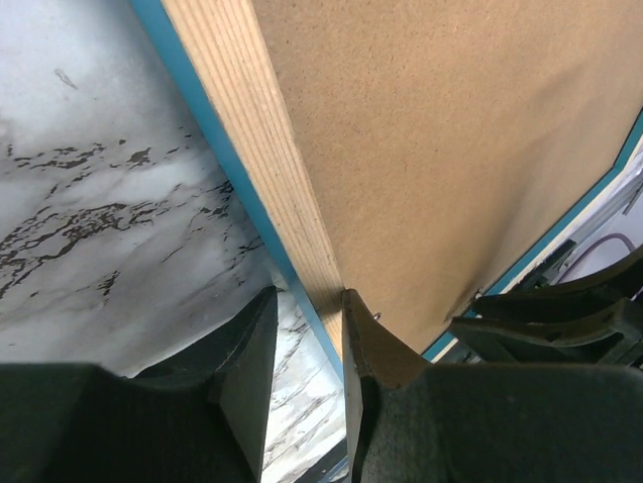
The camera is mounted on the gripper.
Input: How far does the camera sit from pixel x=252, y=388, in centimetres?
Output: It's about 10.2 centimetres away.
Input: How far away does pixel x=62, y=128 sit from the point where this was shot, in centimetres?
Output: The depth is 7.7 centimetres.
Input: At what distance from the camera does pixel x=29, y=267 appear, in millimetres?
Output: It's roughly 88 millimetres from the lens.
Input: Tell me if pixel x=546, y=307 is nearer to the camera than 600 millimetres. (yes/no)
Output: Yes.
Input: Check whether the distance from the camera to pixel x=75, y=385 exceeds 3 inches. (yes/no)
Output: No.
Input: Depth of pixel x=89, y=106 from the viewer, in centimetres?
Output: Estimated at 7.8 centimetres.
